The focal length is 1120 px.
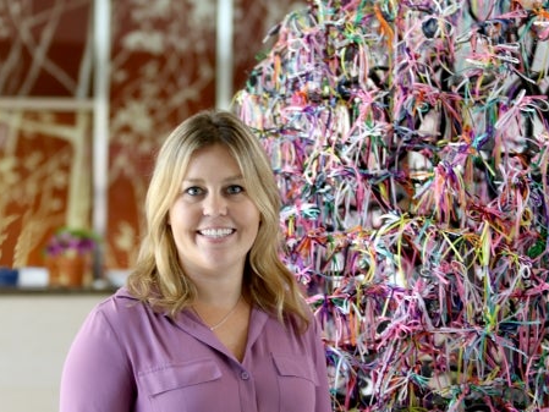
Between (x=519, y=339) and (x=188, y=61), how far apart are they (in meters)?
5.01

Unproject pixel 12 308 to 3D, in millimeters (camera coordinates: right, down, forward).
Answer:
(-1285, 505, 5478)

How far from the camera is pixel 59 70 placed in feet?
21.9

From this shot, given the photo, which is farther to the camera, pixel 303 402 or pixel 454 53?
pixel 454 53

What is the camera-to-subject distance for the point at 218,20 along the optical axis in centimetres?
688

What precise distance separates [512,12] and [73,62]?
4.88 metres

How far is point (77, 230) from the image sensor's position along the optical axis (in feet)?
21.2

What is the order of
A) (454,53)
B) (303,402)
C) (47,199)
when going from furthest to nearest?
(47,199)
(454,53)
(303,402)

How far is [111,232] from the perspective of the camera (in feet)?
22.1

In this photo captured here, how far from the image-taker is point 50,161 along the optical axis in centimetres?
668

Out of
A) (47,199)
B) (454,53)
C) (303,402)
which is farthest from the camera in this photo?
(47,199)

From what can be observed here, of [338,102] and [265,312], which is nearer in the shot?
[265,312]

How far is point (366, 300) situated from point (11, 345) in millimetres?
3563

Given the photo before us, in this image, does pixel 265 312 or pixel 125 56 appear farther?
pixel 125 56

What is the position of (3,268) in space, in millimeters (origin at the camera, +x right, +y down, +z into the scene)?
(-1541, 354, 6330)

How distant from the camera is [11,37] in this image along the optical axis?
21.6 ft

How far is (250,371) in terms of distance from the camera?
5.88ft

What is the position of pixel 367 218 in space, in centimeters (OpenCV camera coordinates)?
(18, 2, 218)

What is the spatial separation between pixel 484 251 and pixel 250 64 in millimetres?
5092

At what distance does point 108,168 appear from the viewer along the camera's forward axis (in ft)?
22.1

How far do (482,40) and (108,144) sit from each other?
484cm

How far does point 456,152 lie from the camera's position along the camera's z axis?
2.05 metres

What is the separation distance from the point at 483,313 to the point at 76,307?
394 centimetres
